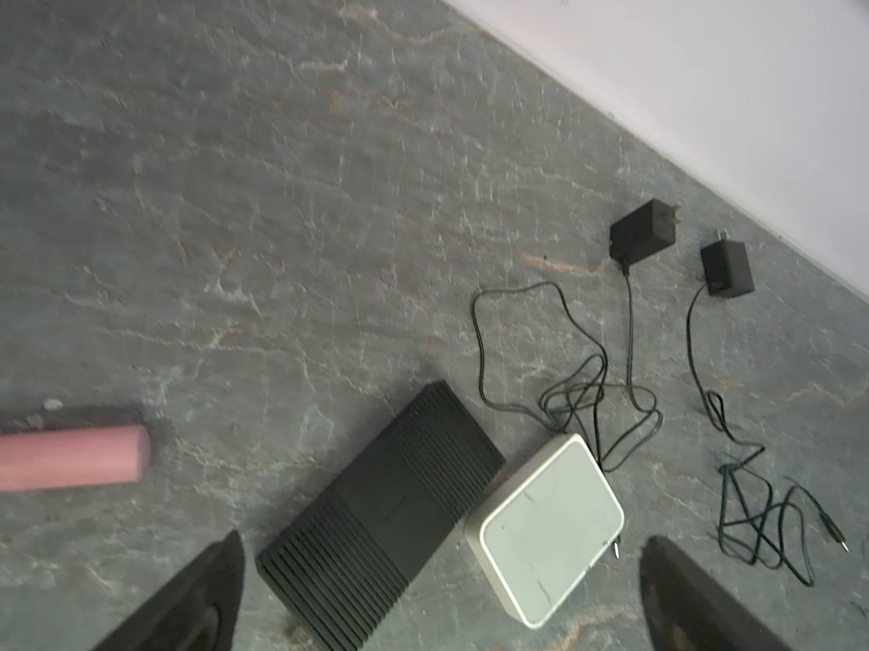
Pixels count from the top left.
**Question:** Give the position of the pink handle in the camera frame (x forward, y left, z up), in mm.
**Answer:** (198, 163, -58)

